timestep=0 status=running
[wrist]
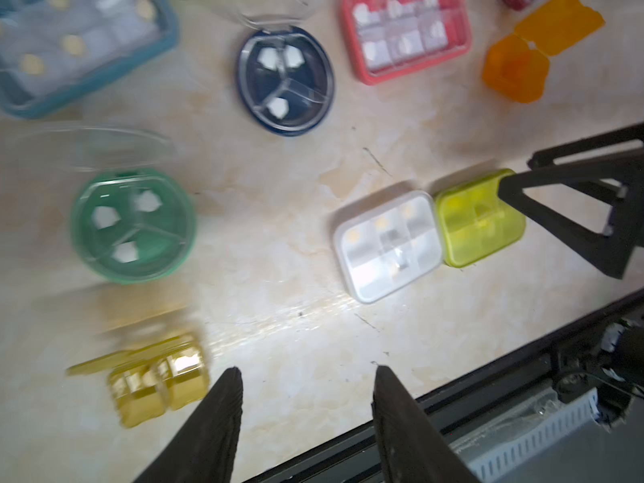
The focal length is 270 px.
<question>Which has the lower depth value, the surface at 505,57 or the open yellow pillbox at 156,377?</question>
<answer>the open yellow pillbox at 156,377</answer>
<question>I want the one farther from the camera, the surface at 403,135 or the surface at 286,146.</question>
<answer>the surface at 403,135</answer>
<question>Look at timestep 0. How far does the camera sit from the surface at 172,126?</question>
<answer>about 18.5 centimeters</answer>
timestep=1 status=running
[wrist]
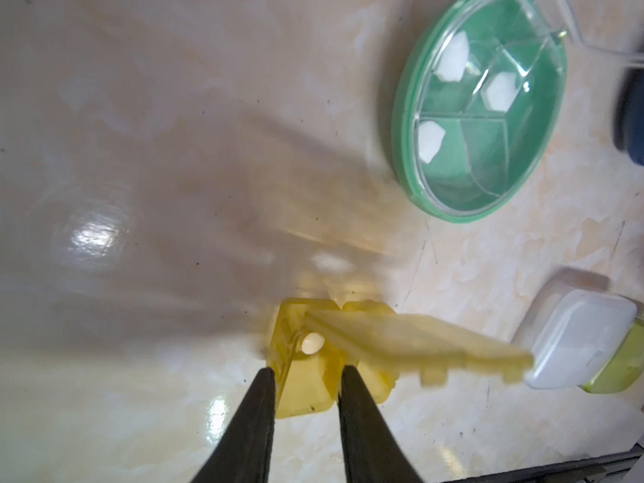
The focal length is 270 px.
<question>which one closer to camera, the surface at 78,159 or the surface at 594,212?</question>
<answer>the surface at 78,159</answer>
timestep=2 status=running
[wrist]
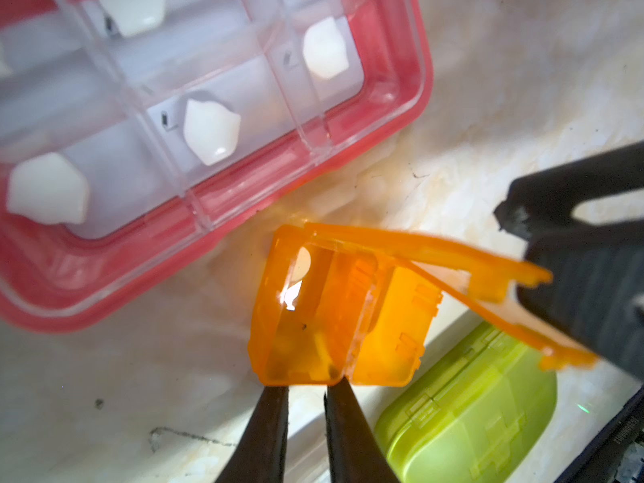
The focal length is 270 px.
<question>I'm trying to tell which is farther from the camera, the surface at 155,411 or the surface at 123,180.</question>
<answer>the surface at 155,411</answer>
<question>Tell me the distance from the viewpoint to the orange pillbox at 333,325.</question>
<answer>about 8.9 centimeters</answer>
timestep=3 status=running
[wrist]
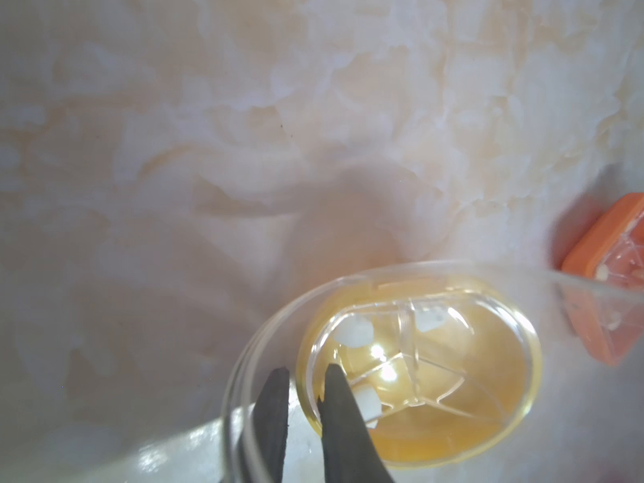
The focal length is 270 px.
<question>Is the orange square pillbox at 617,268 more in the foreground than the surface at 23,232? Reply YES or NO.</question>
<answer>NO</answer>
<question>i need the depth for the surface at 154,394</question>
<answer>about 8.1 centimeters</answer>
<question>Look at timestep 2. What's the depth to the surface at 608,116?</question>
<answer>about 16.0 centimeters</answer>
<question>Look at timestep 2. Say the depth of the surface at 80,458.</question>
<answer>about 7.5 centimeters</answer>
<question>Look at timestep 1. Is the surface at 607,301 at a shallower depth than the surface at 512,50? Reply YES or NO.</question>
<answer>NO</answer>
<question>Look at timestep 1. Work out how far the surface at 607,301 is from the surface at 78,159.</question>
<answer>about 28.4 centimeters</answer>
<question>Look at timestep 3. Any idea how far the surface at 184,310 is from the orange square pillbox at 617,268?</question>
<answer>about 21.1 centimeters</answer>
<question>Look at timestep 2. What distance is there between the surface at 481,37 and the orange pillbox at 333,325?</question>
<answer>about 11.7 centimeters</answer>
